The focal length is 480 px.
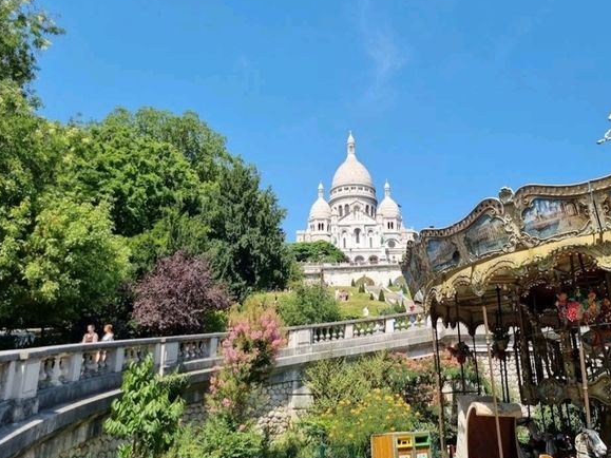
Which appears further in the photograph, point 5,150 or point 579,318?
point 5,150

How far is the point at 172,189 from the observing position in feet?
94.1

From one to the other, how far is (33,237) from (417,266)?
1006 cm

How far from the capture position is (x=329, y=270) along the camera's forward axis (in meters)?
70.7

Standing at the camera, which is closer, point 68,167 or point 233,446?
point 233,446

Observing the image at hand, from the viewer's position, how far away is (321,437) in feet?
38.5

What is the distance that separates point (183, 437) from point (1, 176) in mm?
7922

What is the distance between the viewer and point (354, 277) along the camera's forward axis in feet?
229

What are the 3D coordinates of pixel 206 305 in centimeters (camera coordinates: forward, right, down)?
(1729, -357, 276)

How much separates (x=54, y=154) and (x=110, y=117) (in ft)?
74.5

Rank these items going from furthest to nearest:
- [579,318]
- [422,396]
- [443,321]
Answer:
[422,396], [443,321], [579,318]

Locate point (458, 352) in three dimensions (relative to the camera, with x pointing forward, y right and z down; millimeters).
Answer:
(9574, 3094, 2505)

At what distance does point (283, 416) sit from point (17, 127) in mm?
10696

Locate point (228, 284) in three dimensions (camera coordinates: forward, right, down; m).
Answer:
(24.32, -3.91, 2.81)

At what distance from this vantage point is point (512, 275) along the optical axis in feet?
22.4

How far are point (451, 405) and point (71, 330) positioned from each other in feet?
43.6

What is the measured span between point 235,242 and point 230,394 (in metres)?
16.2

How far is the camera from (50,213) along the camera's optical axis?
42.9 ft

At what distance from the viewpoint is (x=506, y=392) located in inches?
435

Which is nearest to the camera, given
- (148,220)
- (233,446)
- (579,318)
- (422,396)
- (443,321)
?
(579,318)

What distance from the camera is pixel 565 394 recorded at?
23.0 ft

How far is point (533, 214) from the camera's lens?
18.2ft

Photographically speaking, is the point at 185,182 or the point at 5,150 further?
the point at 185,182
